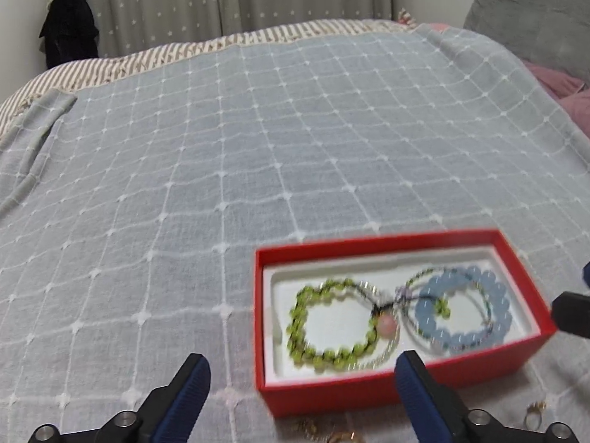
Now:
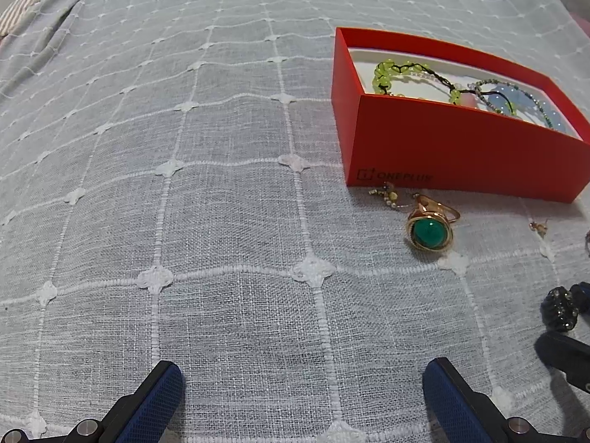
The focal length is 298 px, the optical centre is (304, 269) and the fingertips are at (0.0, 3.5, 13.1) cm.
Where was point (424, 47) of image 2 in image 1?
[350, 248]
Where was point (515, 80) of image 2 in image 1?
[457, 249]
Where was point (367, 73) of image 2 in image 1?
[287, 304]
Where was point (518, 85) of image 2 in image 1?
[458, 262]
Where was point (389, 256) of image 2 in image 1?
out of view
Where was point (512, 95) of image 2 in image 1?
[448, 283]
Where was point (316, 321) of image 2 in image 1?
out of view
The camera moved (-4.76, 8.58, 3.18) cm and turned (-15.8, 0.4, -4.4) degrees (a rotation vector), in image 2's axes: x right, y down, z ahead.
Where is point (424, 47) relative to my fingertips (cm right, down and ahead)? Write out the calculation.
Same point in image 1: (350, 248)
Lens distortion: too large to triangulate
Depth by eye ~ 14.4 cm
Right of the camera ~ 8.0 cm
Down from the camera ~ -14.6 cm
Offset = (right, down, depth) - fingertips = (8.0, -14.6, 14.4) - (0.0, 3.5, 13.1) = (8.0, -18.1, 1.3) cm
Would closing now pinch that exact spot? no
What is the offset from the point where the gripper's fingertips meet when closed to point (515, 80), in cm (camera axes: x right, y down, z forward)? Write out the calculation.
Same point in image 1: (457, 249)
Lens distortion: too large to triangulate
Depth by eye ~ 14.8 cm
Right of the camera ~ 16.1 cm
Down from the camera ~ -14.3 cm
Offset = (right, down, depth) - fingertips = (16.1, -14.3, 14.8) - (0.0, 3.5, 13.1) = (16.1, -17.8, 1.7) cm
Would closing now pinch that exact spot? no
